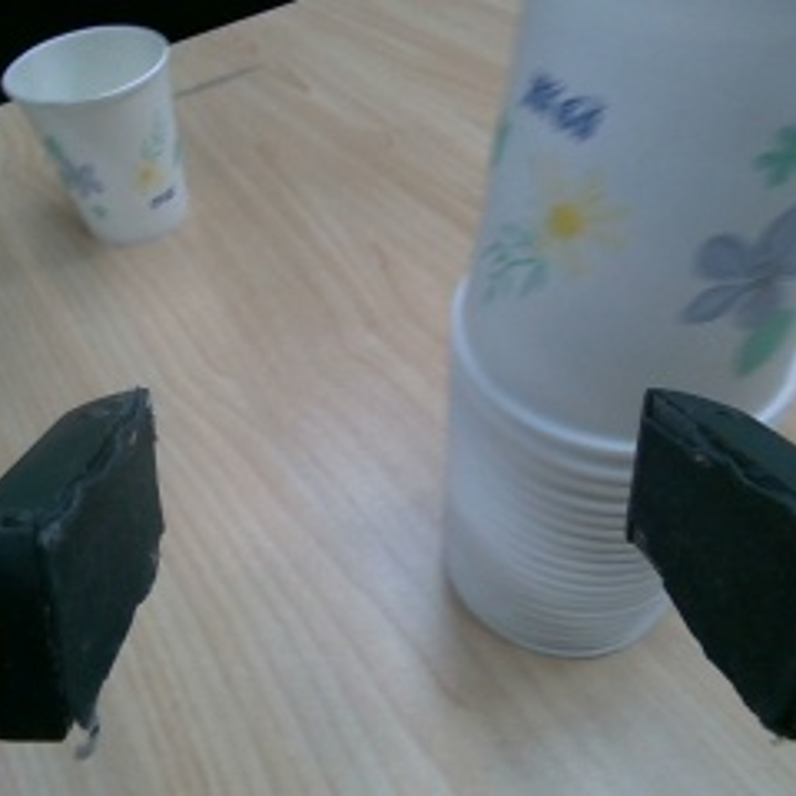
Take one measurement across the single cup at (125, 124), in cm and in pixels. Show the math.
Physical span ≈ 6.0 cm
Opposite edges: (57, 165), (170, 97)
Apparent span = √((170 − 57)² + (165 − 97)²) = 132 px
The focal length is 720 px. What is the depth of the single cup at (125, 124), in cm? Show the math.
Depth = focal length × physical span ÷ apparent span = 720 × 6.0 ÷ 132 = 32.7 cm
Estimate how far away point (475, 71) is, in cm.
44.4
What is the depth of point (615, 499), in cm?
14.8
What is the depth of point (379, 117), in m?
0.42
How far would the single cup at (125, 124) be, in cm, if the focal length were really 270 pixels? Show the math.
Depth = focal length × physical span ÷ apparent span = 270 × 6.0 ÷ 132 = 12.3 cm
